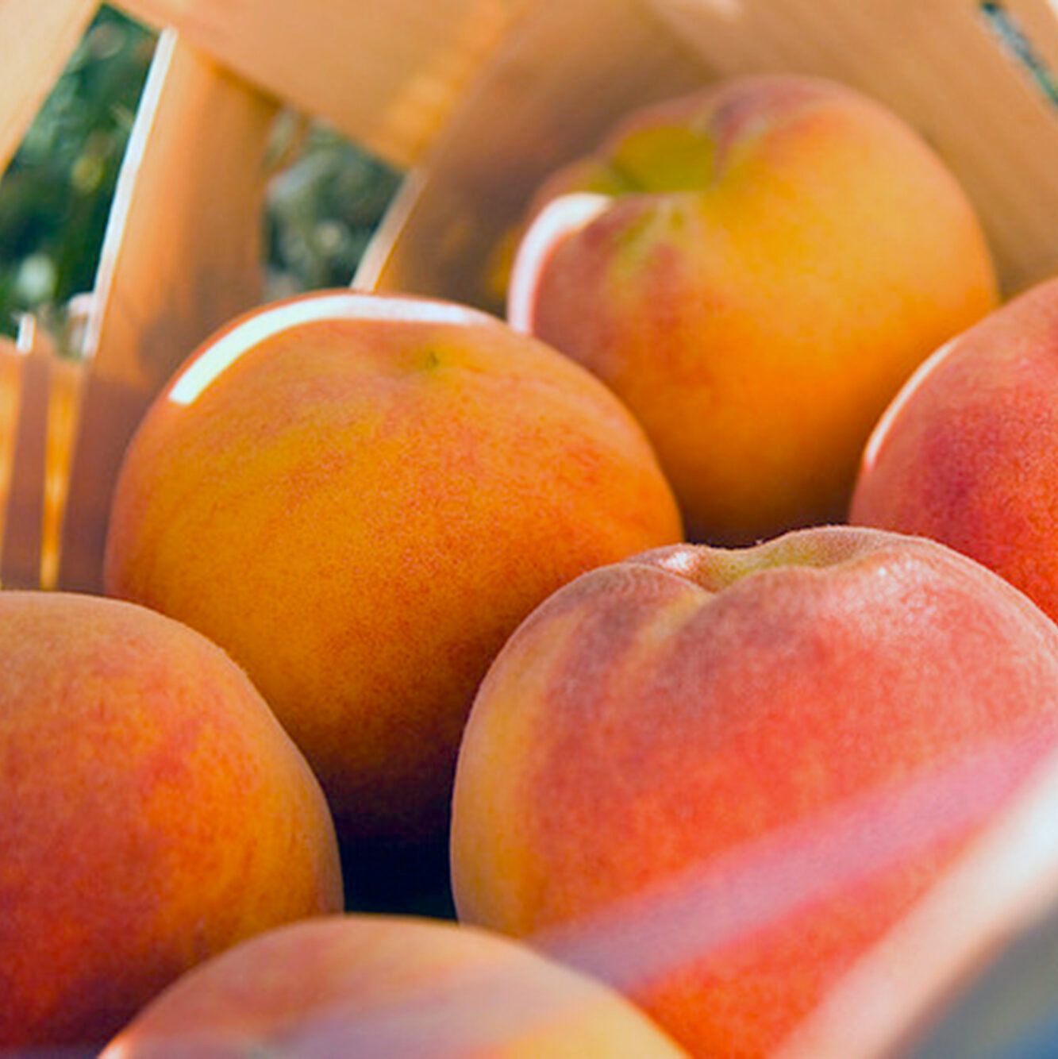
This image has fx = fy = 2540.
Question: Find which of the wooden slat located at 165,265 and the peach located at 376,524 lies farther from the camera.
Answer: The wooden slat.

Question: Would the wooden slat located at 165,265 go between two walls 1.6 inches apart?
Answer: Yep.

Question: What distance is there between the wooden slat located at 165,265 and the peach located at 376,524?
Answer: Roughly 3.9 inches in a straight line.

